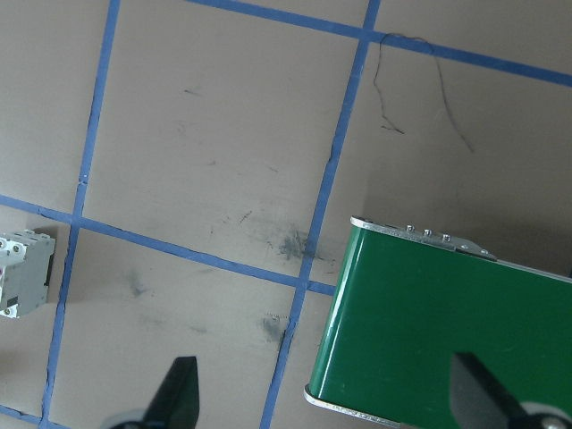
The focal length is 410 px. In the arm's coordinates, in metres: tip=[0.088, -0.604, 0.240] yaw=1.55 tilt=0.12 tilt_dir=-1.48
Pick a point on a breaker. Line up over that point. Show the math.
Breaker: at (27, 250)
Spot straight below the gripper: (330, 244)
Error right in the picture ≈ -0.287 m
Error up in the picture ≈ 0.000 m
Picture right, in the arm's axes = (cos(yaw), sin(yaw)) = (cos(1.55), sin(1.55)) = (0.021, 1.000)
Picture up, in the arm's axes = (-sin(yaw), cos(yaw)) = (-1.000, 0.021)
Move = error right × picture right + error up × picture up = -0.287 × (0.021, 1.000) + 0.000 × (-1.000, 0.021) = (-0.006, -0.287) m
Target = tip + move = (0.088, -0.604) + (-0.006, -0.287) = (0.082, -0.891) m
Distance to move = √((-0.006)² + (-0.287)²) = 0.287 m
Lined up before moving (within 0.02 m)? 0.287 ≥ 0.02, so no
